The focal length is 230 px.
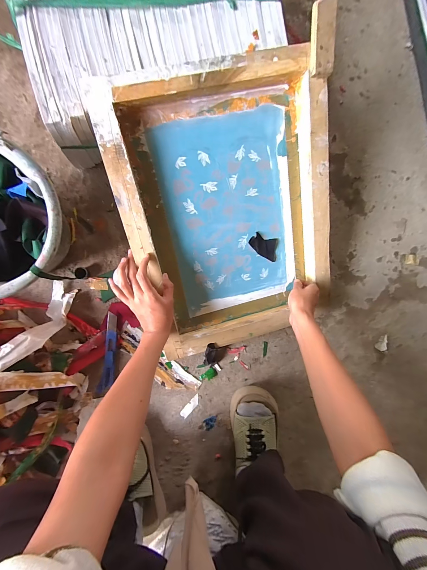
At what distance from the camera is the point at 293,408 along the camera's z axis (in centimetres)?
54.9

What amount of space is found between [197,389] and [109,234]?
0.384m

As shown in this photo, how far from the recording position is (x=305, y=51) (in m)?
0.371

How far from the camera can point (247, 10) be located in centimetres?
39.9

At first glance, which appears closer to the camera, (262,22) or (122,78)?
(122,78)

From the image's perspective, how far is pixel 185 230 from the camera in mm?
441

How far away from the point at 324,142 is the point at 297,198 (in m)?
0.096

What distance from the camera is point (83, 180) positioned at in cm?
48.1

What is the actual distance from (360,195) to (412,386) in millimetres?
495

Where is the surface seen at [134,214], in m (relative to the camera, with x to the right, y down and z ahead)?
(-0.131, -0.113, 0.380)

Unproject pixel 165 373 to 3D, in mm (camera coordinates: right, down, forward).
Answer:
(-106, 193, 500)

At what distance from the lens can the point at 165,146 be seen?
1.290ft

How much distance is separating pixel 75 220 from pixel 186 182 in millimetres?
252

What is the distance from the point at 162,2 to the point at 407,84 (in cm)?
60.2

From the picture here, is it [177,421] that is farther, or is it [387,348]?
[387,348]

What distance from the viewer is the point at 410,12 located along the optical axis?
23.66 inches

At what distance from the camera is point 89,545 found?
0.576 feet

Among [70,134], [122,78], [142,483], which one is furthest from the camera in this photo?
[142,483]

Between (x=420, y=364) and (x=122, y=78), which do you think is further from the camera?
(x=420, y=364)

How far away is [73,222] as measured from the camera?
0.480 m

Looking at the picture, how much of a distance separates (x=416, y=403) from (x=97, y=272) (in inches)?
32.91

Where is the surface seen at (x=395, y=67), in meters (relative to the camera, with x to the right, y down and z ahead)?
(0.444, -0.531, 0.602)

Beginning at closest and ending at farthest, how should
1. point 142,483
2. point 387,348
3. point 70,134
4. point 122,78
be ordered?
1. point 122,78
2. point 70,134
3. point 142,483
4. point 387,348
